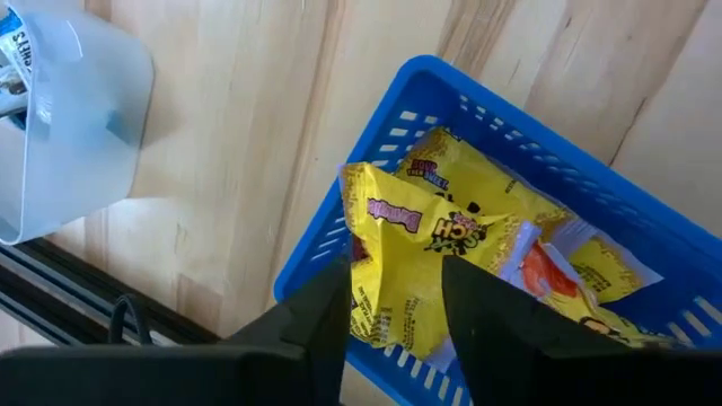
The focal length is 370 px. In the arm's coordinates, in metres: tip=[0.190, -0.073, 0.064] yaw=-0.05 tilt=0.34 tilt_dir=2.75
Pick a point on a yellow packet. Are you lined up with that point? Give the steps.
Yellow packet: pixel (412, 229)
Spot straight below the gripper: (414, 243)
Offset right in the picture ≈ 0.000 m
Offset up in the picture ≈ 0.006 m
Picture right, in the arm's axes = (cos(yaw), sin(yaw)) = (cos(-0.05), sin(-0.05)) = (0.999, -0.050)
Picture up, in the arm's axes = (-sin(yaw), cos(yaw)) = (0.050, 0.999)
Move = offset right · picture right + offset up · picture up = 0.000 · (0.999, -0.050) + 0.006 · (0.050, 0.999) = (0.000, 0.006) m
Goal = tip + move = (0.190, -0.073) + (0.000, 0.006) = (0.190, -0.067) m
Length of the move = √(0.000² + 0.006²) = 0.006 m
Lined up (within 0.02 m)? 0.006 < 0.02, so yes
